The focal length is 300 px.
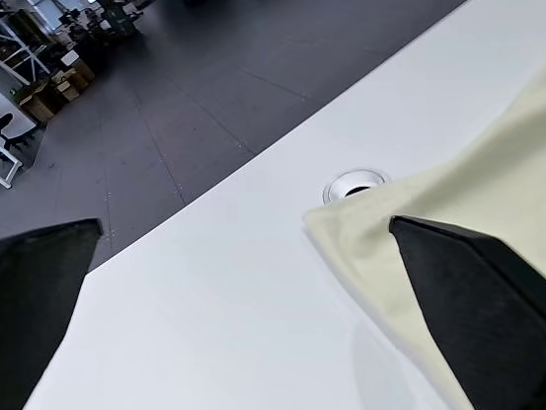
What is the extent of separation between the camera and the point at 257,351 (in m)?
0.232

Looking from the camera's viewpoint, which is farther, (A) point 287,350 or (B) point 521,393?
(A) point 287,350

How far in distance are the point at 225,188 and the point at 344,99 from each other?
0.203 meters

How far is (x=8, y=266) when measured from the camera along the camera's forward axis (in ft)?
0.199

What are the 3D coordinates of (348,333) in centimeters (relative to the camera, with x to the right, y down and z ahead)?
(5.5, 9.4, 21.4)

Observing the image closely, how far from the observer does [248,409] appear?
20.5 centimetres

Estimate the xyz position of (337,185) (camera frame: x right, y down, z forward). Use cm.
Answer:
(6.8, -2.1, 31.9)

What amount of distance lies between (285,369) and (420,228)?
0.176m

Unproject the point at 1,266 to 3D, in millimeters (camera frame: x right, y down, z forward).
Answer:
(-55, 12, 59)

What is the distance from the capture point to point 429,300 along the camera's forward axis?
0.081 metres

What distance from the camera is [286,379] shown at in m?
0.209

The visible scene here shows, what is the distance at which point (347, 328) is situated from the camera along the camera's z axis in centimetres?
21.7

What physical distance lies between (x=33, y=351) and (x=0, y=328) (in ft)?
0.044

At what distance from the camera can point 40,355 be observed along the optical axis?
69mm

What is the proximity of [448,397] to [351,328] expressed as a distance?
68 mm

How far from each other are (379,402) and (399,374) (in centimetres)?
2.1

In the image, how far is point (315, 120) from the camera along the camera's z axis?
1.351ft

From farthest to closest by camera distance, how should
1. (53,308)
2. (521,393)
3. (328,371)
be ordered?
(328,371)
(53,308)
(521,393)

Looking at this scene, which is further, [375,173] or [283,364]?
[375,173]

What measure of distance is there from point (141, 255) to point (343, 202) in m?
0.252

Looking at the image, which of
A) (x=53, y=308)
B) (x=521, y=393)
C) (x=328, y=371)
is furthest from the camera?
(x=328, y=371)

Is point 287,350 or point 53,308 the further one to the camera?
point 287,350

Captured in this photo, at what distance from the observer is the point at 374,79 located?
0.422m
